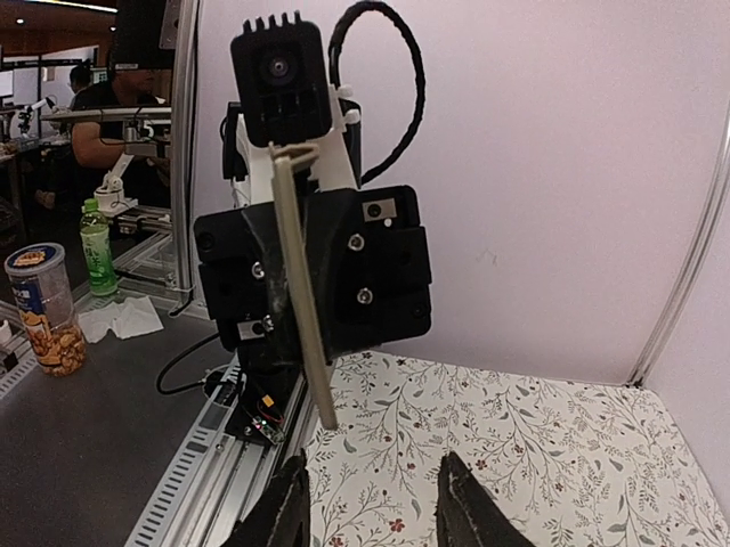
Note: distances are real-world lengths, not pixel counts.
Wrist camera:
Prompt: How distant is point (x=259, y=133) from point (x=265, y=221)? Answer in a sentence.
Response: The real-world distance between point (x=265, y=221) and point (x=259, y=133) is approximately 4.1 cm.

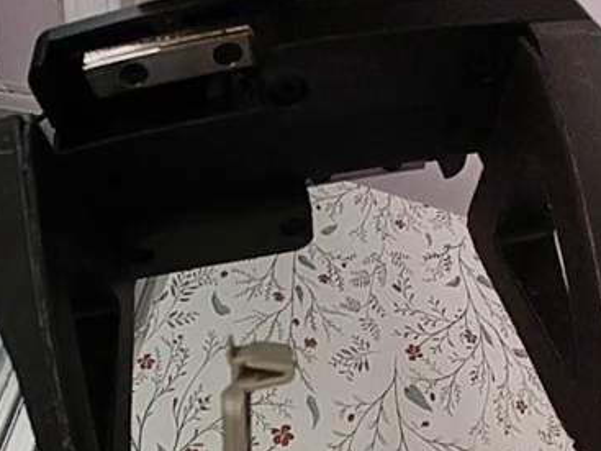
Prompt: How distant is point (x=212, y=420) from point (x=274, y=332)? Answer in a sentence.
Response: The real-world distance between point (x=274, y=332) and point (x=212, y=420) is approximately 10.8 cm.

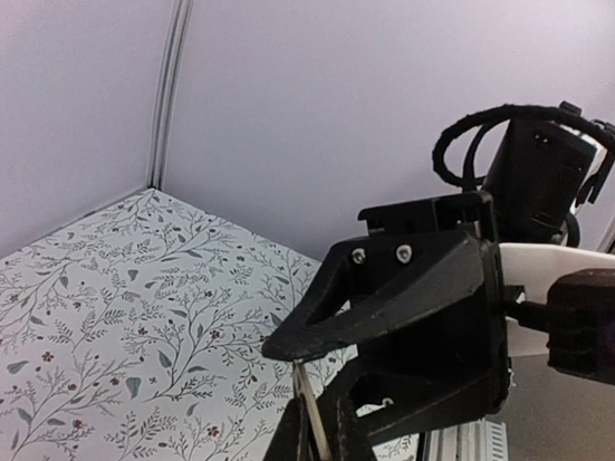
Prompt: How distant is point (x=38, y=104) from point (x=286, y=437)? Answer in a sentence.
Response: The real-world distance between point (x=286, y=437) and point (x=38, y=104) is approximately 66.3 cm.

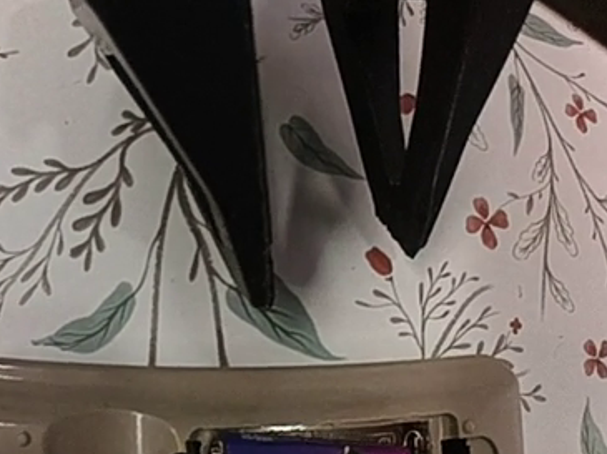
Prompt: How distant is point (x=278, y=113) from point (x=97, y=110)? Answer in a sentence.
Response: The real-world distance between point (x=97, y=110) and point (x=278, y=113) is approximately 4.9 cm.

